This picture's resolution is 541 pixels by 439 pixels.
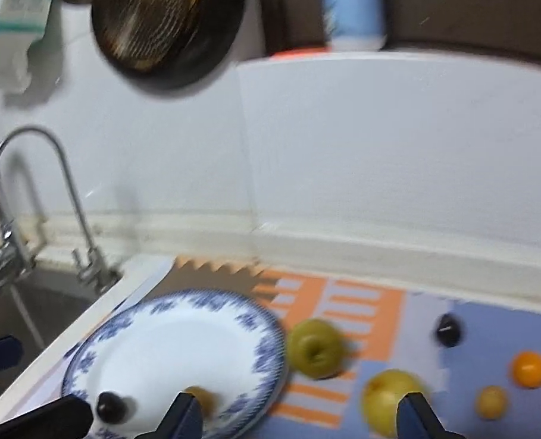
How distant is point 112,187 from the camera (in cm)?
54.5

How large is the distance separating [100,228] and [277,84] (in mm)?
388

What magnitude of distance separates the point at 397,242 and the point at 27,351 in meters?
0.481

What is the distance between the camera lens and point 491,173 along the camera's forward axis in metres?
0.320

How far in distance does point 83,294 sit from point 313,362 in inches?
15.21

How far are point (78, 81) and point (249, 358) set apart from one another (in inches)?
18.71

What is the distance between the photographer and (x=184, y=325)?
0.360 m

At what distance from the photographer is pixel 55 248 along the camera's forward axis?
0.641 m

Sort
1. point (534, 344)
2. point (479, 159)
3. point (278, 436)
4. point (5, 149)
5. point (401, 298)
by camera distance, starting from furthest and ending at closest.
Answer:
1. point (5, 149)
2. point (401, 298)
3. point (479, 159)
4. point (534, 344)
5. point (278, 436)

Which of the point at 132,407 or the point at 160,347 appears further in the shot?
the point at 160,347

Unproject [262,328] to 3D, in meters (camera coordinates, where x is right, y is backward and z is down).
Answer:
(-0.008, -0.330, 0.101)

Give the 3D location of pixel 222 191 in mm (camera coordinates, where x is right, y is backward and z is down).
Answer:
(-61, -465, -37)

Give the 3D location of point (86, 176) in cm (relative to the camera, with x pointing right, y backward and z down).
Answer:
(-30.8, -56.2, -8.5)

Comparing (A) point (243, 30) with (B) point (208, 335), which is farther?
(A) point (243, 30)

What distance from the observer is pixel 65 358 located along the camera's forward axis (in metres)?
0.339

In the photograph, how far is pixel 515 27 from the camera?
29.9cm

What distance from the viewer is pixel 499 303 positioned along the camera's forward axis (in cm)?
32.9

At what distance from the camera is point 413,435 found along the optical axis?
0.085m

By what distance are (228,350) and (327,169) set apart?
216 millimetres

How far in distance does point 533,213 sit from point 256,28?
376 millimetres

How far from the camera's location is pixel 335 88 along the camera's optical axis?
355 millimetres

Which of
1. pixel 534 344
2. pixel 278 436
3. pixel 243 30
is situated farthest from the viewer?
pixel 243 30

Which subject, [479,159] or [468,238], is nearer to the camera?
[479,159]
